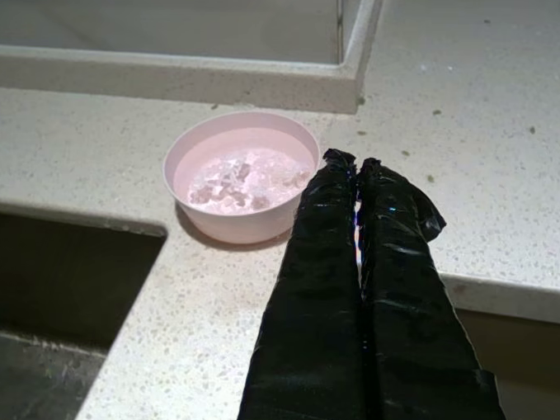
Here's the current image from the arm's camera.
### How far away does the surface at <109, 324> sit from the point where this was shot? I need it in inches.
Measured from the camera, the surface at <109, 324> is 21.7in away.

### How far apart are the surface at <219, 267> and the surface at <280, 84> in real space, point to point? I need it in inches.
The surface at <219, 267> and the surface at <280, 84> are 7.7in apart.

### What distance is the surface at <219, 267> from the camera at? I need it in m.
The surface at <219, 267> lies at roughly 0.393m from the camera.

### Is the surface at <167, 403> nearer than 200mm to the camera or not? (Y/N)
N

